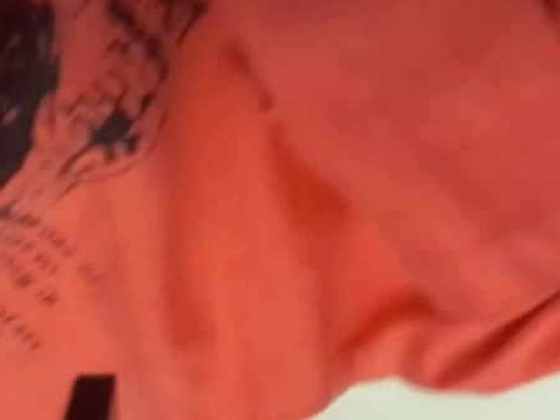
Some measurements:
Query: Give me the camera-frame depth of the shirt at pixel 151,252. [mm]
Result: 240
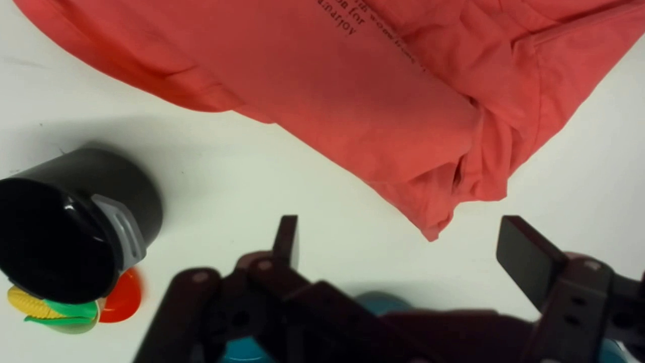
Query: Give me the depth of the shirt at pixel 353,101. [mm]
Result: 272
